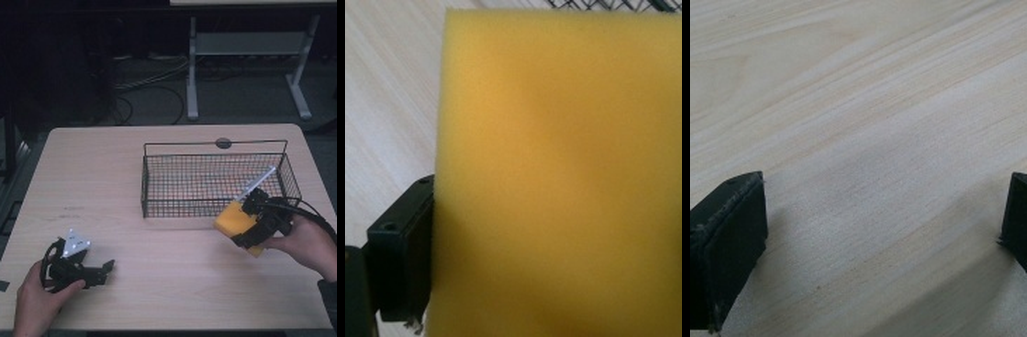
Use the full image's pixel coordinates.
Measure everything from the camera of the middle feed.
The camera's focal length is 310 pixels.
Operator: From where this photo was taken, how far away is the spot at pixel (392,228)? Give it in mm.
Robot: approximately 68 mm
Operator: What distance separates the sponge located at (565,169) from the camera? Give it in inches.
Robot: approximately 2.9 in
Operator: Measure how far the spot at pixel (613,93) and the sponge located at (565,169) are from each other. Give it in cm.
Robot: approximately 2.2 cm
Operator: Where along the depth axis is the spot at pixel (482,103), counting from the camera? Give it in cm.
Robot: approximately 7.5 cm
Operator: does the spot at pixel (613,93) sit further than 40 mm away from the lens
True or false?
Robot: true
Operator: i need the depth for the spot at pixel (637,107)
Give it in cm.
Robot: approximately 7.3 cm
